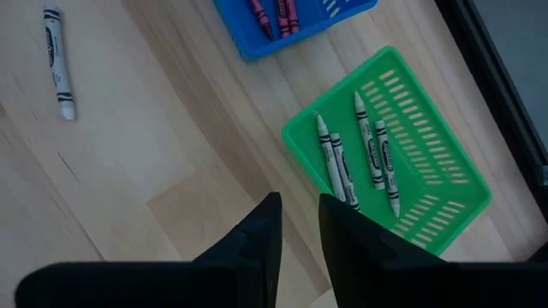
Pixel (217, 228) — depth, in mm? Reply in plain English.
Pixel (217, 228) sits 230 mm from the camera.
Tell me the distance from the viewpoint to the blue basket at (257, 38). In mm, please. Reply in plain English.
The blue basket at (257, 38) has a depth from the camera of 240 mm.
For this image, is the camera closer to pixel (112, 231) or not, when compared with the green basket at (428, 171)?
Yes
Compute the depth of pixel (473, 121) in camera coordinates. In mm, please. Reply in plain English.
The distance between the lens and pixel (473, 121) is 297 mm.
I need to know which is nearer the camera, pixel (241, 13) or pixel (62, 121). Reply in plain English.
Of pixel (62, 121) and pixel (241, 13), the one nearer the lens is pixel (62, 121).
